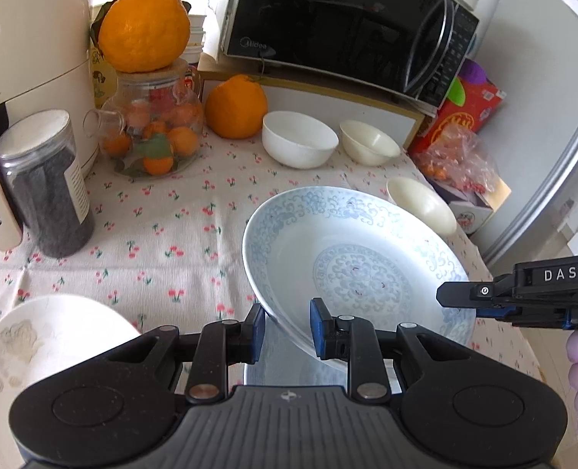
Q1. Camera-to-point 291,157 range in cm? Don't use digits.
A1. thirty-seven centimetres

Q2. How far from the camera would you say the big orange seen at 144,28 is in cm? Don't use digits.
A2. eighteen centimetres

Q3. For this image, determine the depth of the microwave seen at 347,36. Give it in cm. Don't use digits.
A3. thirty-eight centimetres

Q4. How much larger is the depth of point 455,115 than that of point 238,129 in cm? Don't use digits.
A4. twenty-seven centimetres

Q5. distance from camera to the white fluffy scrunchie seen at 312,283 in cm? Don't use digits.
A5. white fluffy scrunchie not found

